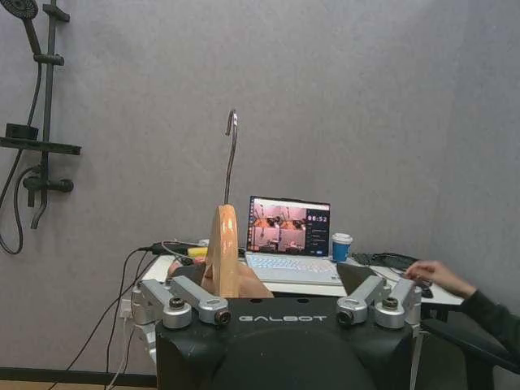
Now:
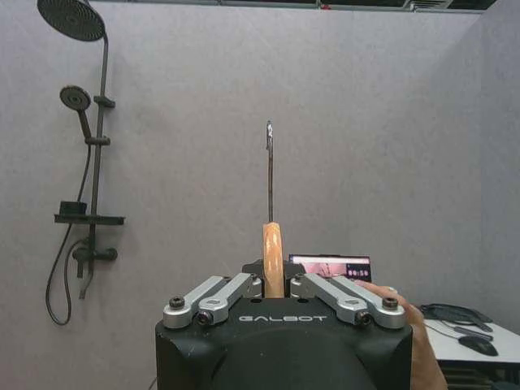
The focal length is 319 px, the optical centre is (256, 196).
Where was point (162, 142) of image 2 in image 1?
[124, 68]
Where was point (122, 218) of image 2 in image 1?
[78, 148]
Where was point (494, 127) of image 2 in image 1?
[468, 84]
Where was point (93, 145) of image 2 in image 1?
[43, 64]
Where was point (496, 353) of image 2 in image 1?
[431, 296]
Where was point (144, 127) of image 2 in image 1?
[103, 48]
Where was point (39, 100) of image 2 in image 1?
out of view
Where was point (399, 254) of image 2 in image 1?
[359, 204]
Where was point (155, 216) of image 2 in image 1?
[115, 148]
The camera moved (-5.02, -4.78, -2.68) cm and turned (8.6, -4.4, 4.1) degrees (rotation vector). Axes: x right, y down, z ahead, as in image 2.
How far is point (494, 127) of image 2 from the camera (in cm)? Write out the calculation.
In image 1: (468, 84)
Lens distortion: small
Without the rotation = (468, 84) rotated by (-8.6, 4.4, -4.1) degrees = (487, 115)
Shift in y = 115 − 127 = -12 px
Pixels from centre = 115 − 196 = -81 px
Depth = (focal length × move down − pixels from centre × move ahead) / shift = (319 × (-4.78) − (-81) × (-2.68)) / (-12) = (-1524.82 − 217.08) / (-12) = -1741.9 / (-12) = 145.2 cm
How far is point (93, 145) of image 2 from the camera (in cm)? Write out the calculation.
In image 1: (43, 64)
Lens distortion: small
Without the rotation = (43, 64) rotated by (-8.6, 4.4, -4.1) degrees = (79, 135)
Shift in x = 79 − 93 = -14 px
Pixels from centre = 79 − 256 = -177 px
Depth = (focal length × move right − pixels from centre × move ahead) / shift = (319 × (-5.02) − (-177) × (-2.68)) / (-14) = (-1601.38 − 474.36) / (-14) = -2075.74 / (-14) = 148.3 cm
